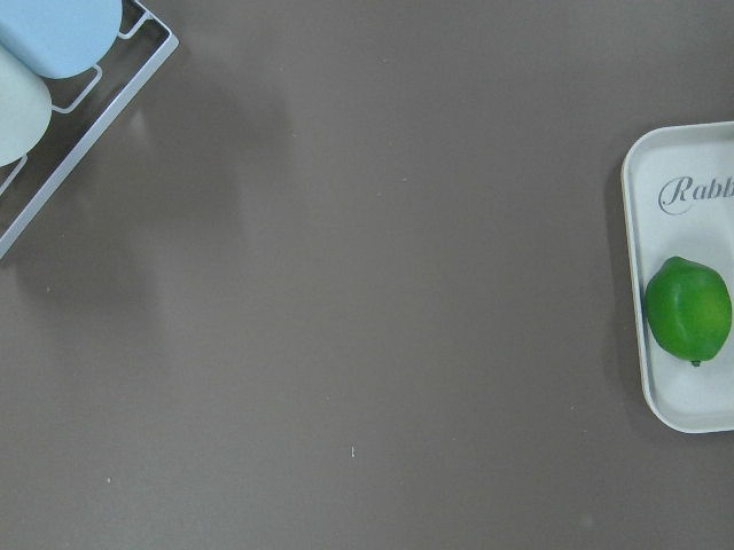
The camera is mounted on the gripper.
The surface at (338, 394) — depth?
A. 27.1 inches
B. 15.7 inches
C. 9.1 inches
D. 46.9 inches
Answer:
B. 15.7 inches
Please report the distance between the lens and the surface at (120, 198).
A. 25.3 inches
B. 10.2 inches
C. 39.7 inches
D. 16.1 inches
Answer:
D. 16.1 inches
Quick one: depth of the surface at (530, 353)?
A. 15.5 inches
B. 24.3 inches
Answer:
A. 15.5 inches
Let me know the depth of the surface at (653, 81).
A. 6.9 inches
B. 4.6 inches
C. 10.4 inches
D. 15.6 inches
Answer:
D. 15.6 inches
